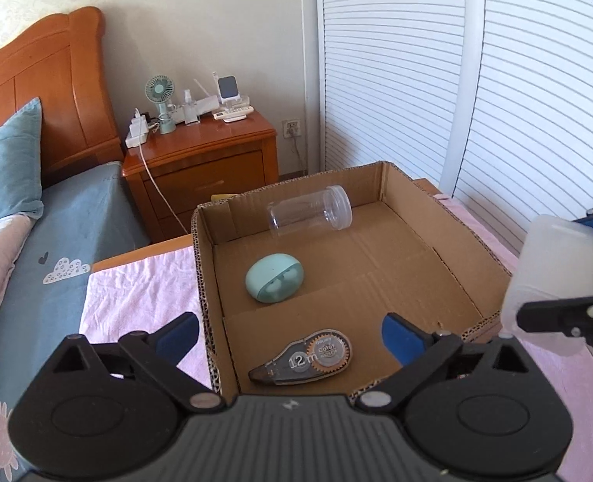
Find the distance between the spot at pixel (x=269, y=314) and the camera. [inches] Just the number.
=> 10.4
Give the depth of the spot at pixel (x=396, y=104) relative to the camera. [inches] Just the number.
=> 30.0
Give the 3D distance separating the spot at pixel (x=468, y=355) and the spot at pixel (x=269, y=314). [inches] Just the number.
=> 8.1
Tell me how far into the scene the spot at pixel (x=468, y=355) sits, measured from the camera. [inches] Just the number.
=> 3.1
please estimate depth for the spot at pixel (x=109, y=126)
[inches] Just the number.
=> 30.0
How far is the spot at pixel (x=137, y=143) located from the spot at pixel (x=109, y=126) (inches)? Just the number.
=> 5.0
Is the spot at pixel (x=137, y=143) or the spot at pixel (x=281, y=86) the nearer one?
=> spot at pixel (x=137, y=143)
